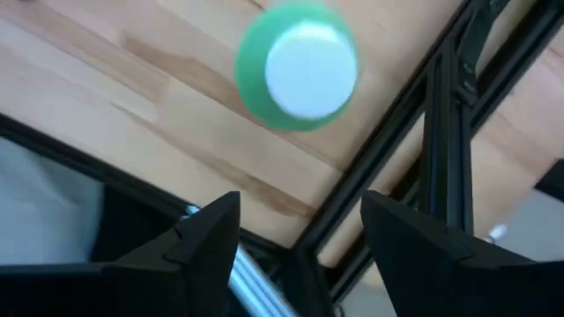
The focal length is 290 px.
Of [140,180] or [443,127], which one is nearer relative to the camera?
[443,127]

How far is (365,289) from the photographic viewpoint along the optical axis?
299 mm

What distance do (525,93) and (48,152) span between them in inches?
16.77

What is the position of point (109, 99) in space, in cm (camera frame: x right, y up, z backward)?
(-14.3, 4.7, -23.9)

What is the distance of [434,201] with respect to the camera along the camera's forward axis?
15.7cm

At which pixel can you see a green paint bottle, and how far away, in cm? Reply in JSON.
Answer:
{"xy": [298, 68], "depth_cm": 9.2}

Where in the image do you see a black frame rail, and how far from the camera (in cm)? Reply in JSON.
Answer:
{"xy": [441, 114], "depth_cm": 18.9}

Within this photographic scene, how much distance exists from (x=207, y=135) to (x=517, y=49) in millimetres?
262

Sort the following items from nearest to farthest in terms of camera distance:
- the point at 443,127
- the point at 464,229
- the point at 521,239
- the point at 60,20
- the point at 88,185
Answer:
the point at 464,229, the point at 443,127, the point at 60,20, the point at 88,185, the point at 521,239

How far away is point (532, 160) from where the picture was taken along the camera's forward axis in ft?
0.91

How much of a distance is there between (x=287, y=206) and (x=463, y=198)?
0.517 ft

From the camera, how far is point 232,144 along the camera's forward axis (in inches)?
10.14

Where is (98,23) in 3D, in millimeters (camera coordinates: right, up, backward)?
(-141, 102, -219)

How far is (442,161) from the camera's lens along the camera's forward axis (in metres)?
0.17

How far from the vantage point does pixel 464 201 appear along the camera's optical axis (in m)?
0.16

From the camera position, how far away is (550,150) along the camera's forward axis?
27.2 cm

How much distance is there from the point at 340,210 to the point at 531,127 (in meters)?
0.19

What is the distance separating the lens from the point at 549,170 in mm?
284
